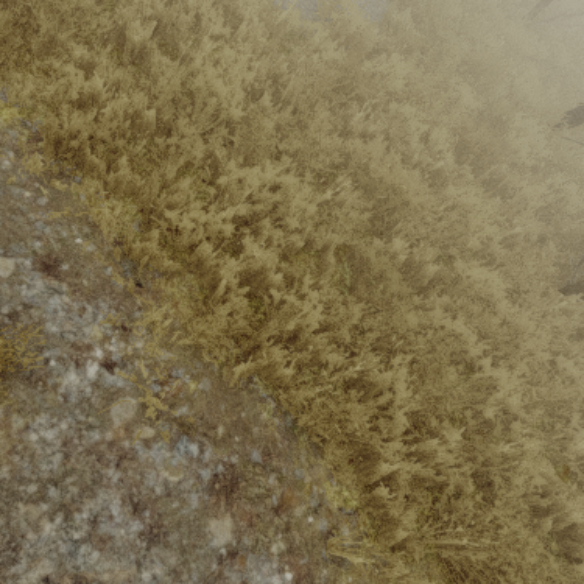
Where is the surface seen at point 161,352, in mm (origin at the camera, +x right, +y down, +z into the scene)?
(-897, 411, 3271)

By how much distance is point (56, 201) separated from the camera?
335 cm

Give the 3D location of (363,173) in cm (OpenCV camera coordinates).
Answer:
(67, -117, 511)

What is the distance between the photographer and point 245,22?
4.98 metres

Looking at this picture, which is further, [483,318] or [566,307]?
[566,307]

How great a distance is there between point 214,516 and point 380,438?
1329 millimetres

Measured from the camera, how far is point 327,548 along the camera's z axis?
3401 mm

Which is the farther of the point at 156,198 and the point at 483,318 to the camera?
the point at 483,318

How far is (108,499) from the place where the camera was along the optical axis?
8.95ft

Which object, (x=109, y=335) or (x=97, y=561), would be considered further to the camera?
(x=109, y=335)

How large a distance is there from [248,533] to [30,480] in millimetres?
1382

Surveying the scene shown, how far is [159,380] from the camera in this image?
10.6 ft

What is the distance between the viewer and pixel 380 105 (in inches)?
238

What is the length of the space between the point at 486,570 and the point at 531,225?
168 inches

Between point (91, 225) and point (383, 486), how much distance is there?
279 cm

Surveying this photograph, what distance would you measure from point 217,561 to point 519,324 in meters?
3.45

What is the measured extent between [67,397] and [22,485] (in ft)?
1.75

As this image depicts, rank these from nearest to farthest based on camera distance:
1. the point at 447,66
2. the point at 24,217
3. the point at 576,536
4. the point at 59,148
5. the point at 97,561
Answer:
the point at 97,561 → the point at 24,217 → the point at 59,148 → the point at 576,536 → the point at 447,66

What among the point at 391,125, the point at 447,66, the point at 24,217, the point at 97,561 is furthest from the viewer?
the point at 447,66

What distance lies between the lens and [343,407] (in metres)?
3.34

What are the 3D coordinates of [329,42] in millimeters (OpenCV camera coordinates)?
(381, -2824, 5791)

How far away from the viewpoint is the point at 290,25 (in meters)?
5.77

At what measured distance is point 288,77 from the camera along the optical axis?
5195 mm
